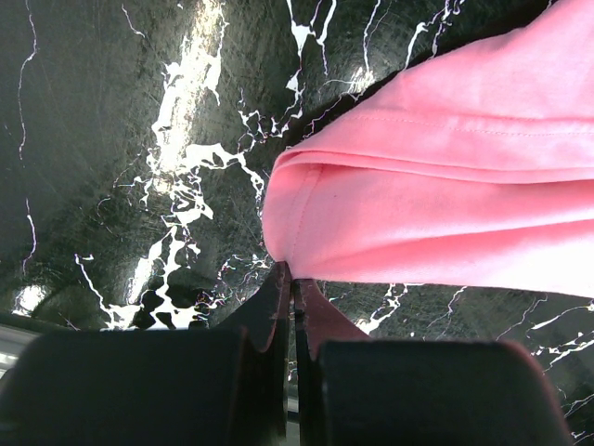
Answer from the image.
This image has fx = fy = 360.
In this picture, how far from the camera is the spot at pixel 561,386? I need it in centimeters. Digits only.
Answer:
3.1
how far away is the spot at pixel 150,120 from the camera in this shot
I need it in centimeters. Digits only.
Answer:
17.2
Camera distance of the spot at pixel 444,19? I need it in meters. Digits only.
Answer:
0.153
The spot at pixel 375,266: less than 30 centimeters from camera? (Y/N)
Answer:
Y
